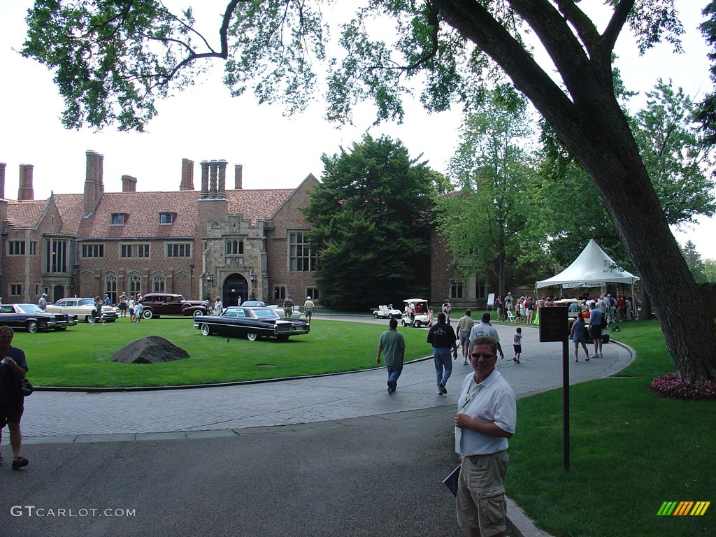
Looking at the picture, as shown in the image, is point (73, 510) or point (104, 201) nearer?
point (73, 510)

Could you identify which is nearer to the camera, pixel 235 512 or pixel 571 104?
pixel 235 512

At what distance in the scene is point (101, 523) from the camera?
568 centimetres

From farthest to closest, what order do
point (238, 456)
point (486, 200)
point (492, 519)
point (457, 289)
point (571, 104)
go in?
point (457, 289) > point (486, 200) > point (571, 104) > point (238, 456) > point (492, 519)

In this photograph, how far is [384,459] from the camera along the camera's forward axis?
801cm

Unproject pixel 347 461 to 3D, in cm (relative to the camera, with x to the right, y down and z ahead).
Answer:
(-14, 248, 787)

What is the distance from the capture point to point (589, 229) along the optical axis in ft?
107

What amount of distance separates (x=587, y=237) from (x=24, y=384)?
30.4 metres

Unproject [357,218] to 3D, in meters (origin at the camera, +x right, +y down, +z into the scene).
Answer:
(-0.03, -4.05, 49.72)

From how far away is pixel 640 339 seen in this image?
22.4 metres

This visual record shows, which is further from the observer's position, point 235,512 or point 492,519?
point 235,512

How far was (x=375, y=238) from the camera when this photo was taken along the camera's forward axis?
162 ft

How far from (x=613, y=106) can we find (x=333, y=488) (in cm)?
758

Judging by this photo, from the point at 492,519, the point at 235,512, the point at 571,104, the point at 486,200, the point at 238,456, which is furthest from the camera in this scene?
the point at 486,200

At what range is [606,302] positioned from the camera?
30172 millimetres

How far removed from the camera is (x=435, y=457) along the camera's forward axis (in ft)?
26.5

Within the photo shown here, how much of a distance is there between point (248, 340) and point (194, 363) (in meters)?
7.44

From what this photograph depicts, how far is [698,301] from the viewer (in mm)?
10195

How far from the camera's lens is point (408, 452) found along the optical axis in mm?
8344

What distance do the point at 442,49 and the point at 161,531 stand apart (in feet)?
47.8

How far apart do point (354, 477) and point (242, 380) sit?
8395mm

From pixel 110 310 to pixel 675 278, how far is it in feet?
114

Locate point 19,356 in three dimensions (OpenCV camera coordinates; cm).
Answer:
(-412, 108, 747)
